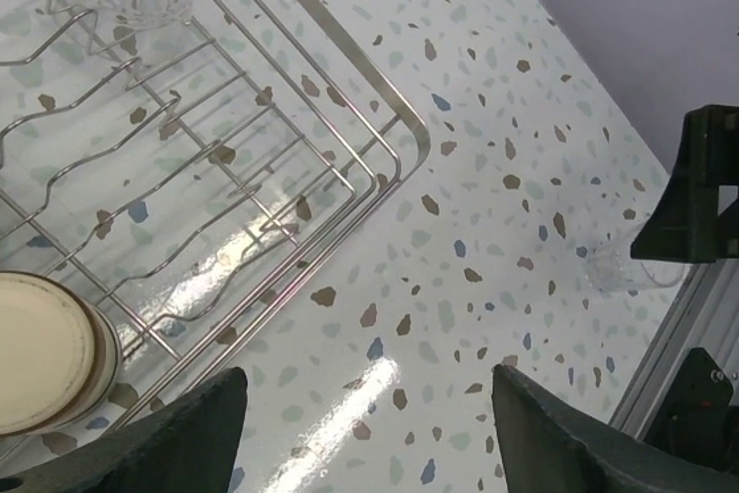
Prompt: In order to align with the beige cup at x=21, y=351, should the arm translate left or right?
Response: left

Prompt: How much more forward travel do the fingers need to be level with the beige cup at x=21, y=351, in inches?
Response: 1.5 inches

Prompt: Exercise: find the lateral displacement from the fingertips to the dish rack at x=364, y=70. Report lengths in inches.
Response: 0.4 inches to the left

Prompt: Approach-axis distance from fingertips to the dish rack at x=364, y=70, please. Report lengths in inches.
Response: 9.0 inches

